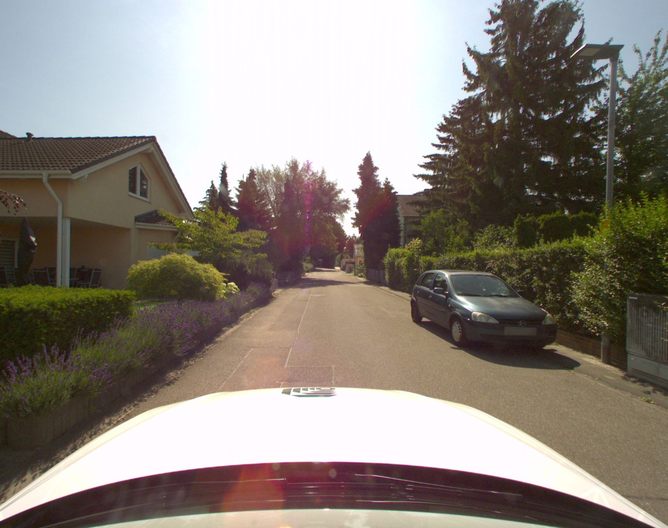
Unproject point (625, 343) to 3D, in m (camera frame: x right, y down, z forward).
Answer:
(4.15, 1.12, 5.15)

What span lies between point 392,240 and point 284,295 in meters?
19.5

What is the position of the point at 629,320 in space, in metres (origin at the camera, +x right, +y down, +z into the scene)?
(4.16, 0.79, 5.10)

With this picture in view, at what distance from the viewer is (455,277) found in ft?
29.5

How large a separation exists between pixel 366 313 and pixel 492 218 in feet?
46.3

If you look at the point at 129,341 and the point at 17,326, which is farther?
the point at 129,341

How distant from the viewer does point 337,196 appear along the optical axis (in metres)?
35.1

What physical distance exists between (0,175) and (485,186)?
73.6 ft

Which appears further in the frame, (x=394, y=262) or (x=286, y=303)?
(x=394, y=262)

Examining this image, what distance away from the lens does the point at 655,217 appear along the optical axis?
5100 mm

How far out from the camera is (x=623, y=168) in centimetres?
1790

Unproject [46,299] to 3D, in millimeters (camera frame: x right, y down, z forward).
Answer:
(-2767, 333, 2891)

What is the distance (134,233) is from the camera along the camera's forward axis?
40.8ft

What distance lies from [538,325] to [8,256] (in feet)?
57.4

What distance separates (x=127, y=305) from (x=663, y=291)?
7310mm

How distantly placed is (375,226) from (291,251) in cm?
857

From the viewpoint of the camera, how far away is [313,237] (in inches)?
1374

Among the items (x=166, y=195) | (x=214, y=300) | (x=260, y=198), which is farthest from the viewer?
(x=260, y=198)

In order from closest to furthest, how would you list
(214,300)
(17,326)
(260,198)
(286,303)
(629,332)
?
(17,326)
(629,332)
(214,300)
(286,303)
(260,198)

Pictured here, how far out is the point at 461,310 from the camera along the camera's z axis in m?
6.36

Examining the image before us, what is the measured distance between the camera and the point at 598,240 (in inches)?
217

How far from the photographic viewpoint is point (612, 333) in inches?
215

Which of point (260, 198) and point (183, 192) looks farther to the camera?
point (260, 198)
